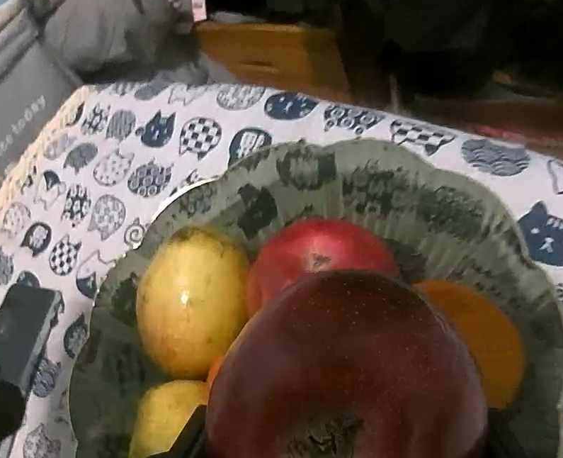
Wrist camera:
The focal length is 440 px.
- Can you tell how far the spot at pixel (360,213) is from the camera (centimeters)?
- 25 cm
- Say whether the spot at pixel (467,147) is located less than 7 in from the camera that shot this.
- no
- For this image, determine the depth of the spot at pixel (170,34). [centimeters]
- 75 cm
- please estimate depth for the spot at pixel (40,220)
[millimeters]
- 377 mm
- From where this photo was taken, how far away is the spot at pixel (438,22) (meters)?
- 0.37 m
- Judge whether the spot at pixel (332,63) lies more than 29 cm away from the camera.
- yes
